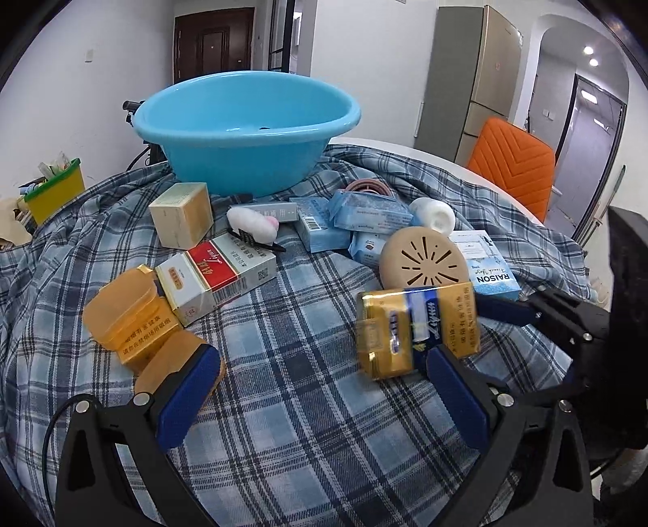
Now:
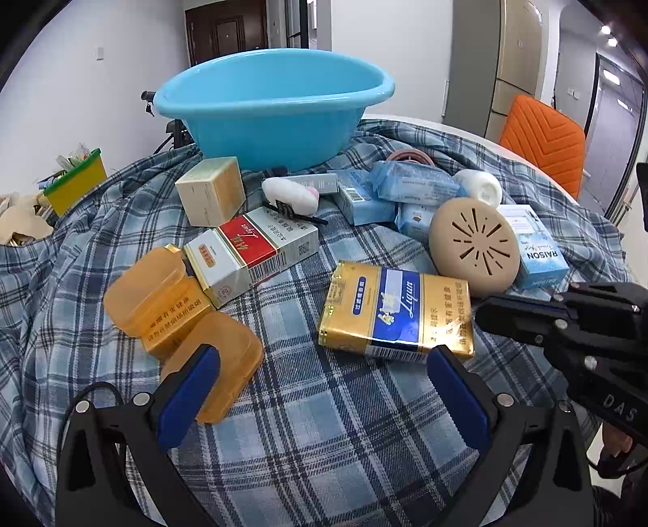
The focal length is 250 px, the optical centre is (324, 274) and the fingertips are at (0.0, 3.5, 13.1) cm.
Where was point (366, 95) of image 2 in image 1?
[331, 126]
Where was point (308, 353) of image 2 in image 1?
[264, 369]
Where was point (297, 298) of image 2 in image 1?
[255, 320]
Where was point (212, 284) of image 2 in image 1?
[180, 305]
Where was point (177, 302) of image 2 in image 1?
[149, 320]
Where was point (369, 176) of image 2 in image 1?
[328, 205]
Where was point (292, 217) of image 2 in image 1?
[253, 245]
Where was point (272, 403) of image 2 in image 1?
[233, 413]
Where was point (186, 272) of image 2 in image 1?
[157, 293]
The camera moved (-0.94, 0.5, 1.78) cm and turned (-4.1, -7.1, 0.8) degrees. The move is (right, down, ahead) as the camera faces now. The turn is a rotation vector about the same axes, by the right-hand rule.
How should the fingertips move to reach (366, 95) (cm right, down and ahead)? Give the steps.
Match in image 1: (331, 126)
Lens distortion: too large to triangulate
Depth ≈ 18.3 cm
Right of the camera ≈ 3.9 cm
Down from the camera ≈ -16.3 cm
From the fingertips = (right, down, depth) - fingertips = (3.9, -16.3, 18.3) - (0.0, 3.5, 13.1) = (3.9, -19.8, 5.2) cm
If I closed now, would that point be between the fingertips? no
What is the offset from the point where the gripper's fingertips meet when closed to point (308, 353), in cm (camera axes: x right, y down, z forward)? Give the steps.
Match in image 1: (264, 369)
Lens distortion: too large to triangulate
Depth ≈ 13.7 cm
Right of the camera ≈ -0.9 cm
Down from the camera ≈ 4.5 cm
From the fingertips = (right, down, depth) - fingertips = (-0.9, 4.5, 13.7) - (0.0, 3.5, 13.1) = (-0.9, 1.0, 0.6) cm
If I closed now, would that point be between the fingertips? maybe
